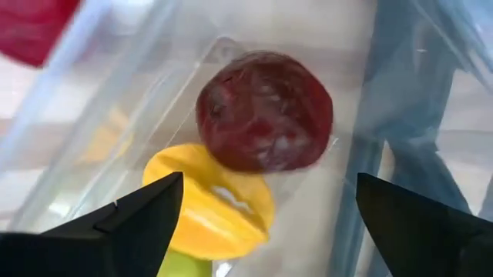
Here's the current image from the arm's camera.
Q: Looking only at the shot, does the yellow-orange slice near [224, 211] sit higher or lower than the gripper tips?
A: lower
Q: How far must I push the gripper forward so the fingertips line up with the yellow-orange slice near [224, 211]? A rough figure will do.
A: approx. 0.04 metres
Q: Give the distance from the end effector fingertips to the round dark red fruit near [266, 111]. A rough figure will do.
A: approx. 0.04 metres
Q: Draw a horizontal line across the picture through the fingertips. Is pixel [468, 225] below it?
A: yes
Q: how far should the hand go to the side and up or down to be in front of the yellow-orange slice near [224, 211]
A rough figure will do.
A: left 0.03 metres / down 0.04 metres
